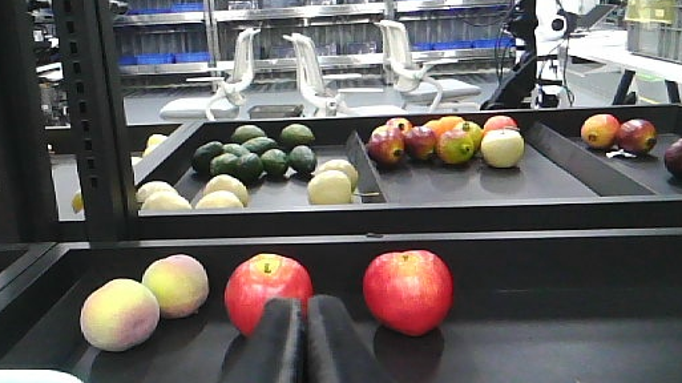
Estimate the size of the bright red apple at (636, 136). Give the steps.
True span ≈ 7.4 cm
Edge pixels: (636, 119), (636, 154)
Span in pixels = 154 − 119 = 35 px
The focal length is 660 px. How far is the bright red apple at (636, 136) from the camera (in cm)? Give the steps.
Distance from the camera = focal length × true span ÷ span in pixels = 660 × 7.4 ÷ 35 = 139.5 cm
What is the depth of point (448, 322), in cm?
75.1
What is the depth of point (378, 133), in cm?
142.6
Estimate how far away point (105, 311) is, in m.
0.70
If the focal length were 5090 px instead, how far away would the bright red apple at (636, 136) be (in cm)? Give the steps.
Distance from the camera = focal length × true span ÷ span in pixels = 5090 × 7.4 ÷ 35 = 1076.2 cm
